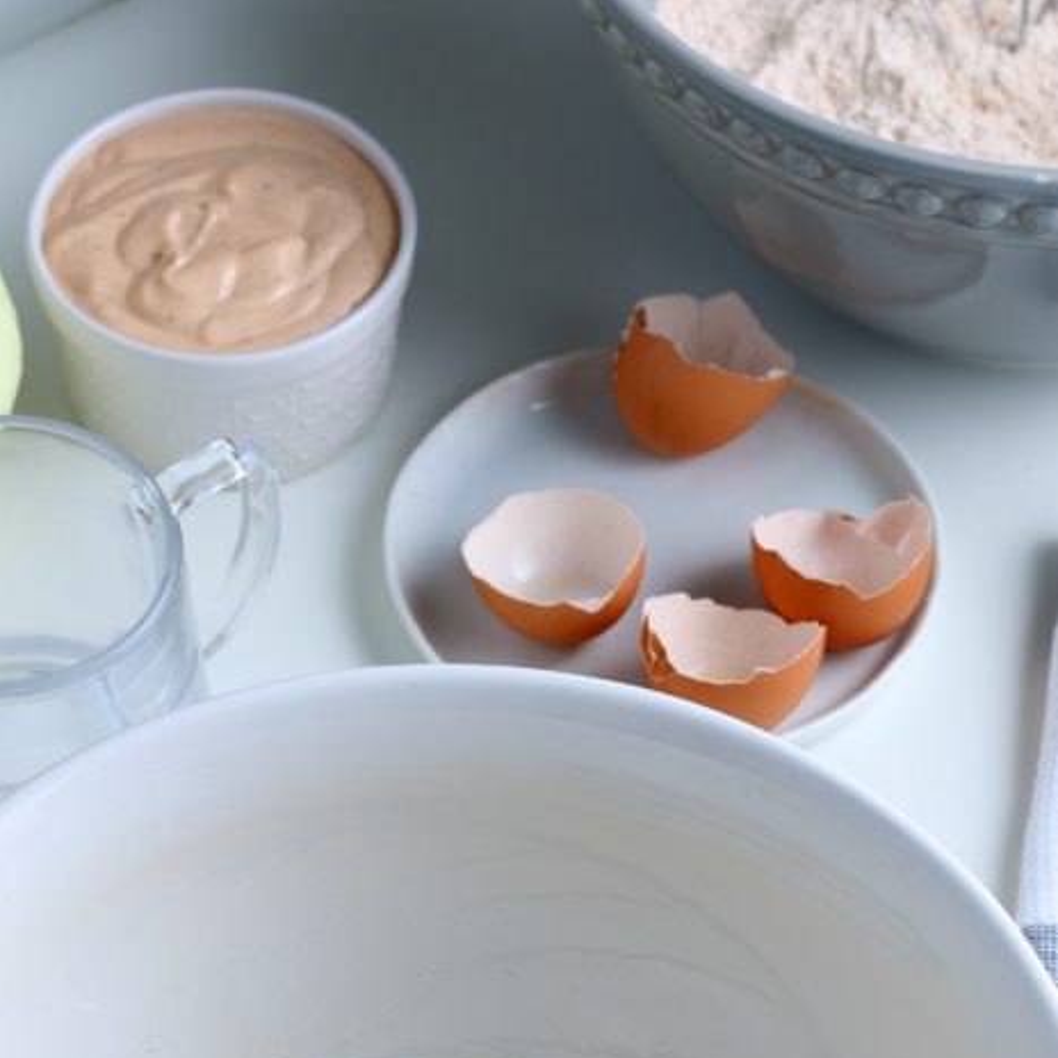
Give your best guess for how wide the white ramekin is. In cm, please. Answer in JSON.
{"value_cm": 8.8}
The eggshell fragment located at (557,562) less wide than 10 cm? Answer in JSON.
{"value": true}
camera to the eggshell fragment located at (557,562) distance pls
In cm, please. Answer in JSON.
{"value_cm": 88.4}
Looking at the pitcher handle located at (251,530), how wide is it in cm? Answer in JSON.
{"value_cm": 2.5}
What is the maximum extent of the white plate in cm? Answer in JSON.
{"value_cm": 13.7}
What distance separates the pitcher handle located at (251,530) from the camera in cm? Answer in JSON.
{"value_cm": 86.1}
